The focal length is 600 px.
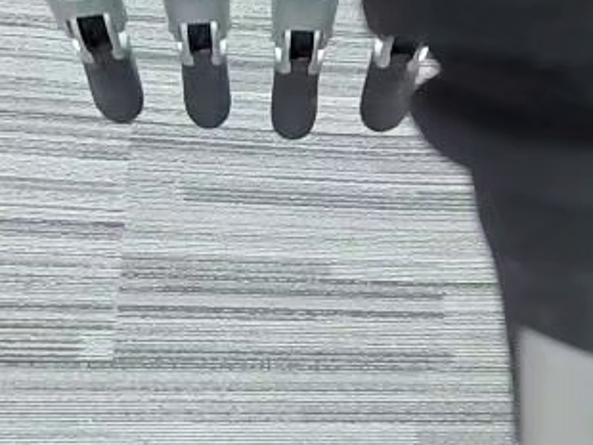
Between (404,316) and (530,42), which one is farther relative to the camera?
(404,316)

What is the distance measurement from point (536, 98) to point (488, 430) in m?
0.537

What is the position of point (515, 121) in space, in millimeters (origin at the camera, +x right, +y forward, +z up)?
(21, 62, 10)

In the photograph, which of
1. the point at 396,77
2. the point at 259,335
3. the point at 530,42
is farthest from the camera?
the point at 259,335

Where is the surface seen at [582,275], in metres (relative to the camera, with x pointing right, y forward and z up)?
(0.028, 0.064, -0.006)

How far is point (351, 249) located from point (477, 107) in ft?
1.714

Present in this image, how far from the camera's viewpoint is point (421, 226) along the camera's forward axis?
24.18 inches

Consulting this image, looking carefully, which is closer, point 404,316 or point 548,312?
point 548,312

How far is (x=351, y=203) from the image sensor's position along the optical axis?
60.8 cm

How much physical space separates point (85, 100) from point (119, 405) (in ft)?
1.003

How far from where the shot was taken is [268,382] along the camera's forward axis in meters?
0.513

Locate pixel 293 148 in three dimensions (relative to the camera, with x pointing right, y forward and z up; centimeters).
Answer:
(-0.5, 62.4, 7.6)

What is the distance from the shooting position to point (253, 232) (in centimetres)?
57.0

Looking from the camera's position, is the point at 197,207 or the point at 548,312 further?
the point at 197,207

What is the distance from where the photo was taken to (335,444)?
1.657ft

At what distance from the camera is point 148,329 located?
50.9 centimetres

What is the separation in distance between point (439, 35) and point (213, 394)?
0.473 meters

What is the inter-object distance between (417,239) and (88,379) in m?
0.337

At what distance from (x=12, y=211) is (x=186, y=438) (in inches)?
10.14

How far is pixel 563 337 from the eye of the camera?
6.9cm

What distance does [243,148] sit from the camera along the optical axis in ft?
2.000

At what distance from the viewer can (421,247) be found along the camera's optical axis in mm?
603

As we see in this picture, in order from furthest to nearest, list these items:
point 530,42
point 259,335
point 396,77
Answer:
1. point 259,335
2. point 396,77
3. point 530,42
